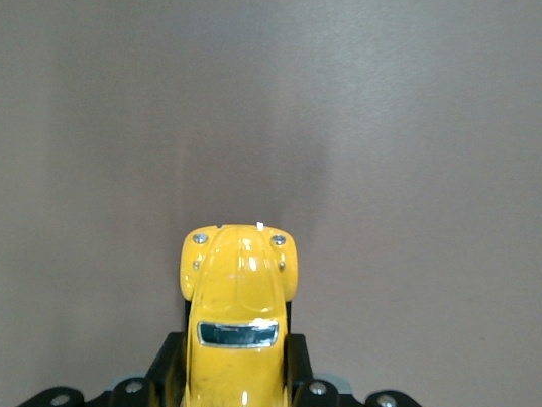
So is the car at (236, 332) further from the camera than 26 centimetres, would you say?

no

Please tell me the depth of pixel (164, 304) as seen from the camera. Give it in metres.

0.195 metres

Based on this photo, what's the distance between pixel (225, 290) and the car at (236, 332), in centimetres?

1.5 centimetres

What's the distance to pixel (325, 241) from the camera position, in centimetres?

19.7 centimetres

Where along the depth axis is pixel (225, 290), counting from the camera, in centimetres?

13.9 centimetres

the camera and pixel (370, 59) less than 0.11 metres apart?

no

